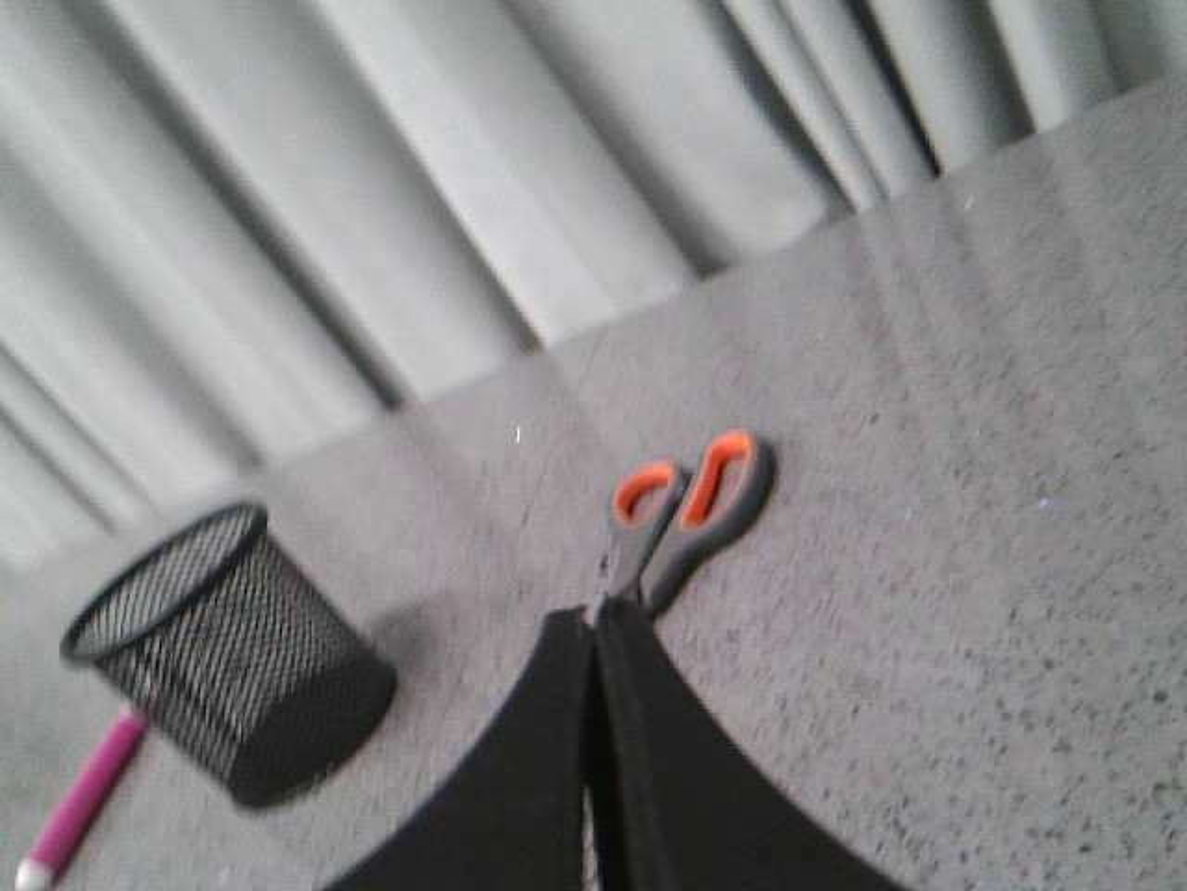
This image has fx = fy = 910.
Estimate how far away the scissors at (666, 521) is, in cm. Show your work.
True size: about 8.5 cm
Opposite edges: (615, 572), (754, 436)
Size in pixels = sqrt((754 - 615)^2 + (572 - 436)^2) = 194 px
Distance from the camera = focal length * true size / size in pixels = 910 * 8.5 / 194 = 39.9 cm
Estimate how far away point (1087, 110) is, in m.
0.549
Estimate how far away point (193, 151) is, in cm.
68.5
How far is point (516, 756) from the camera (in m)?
0.078
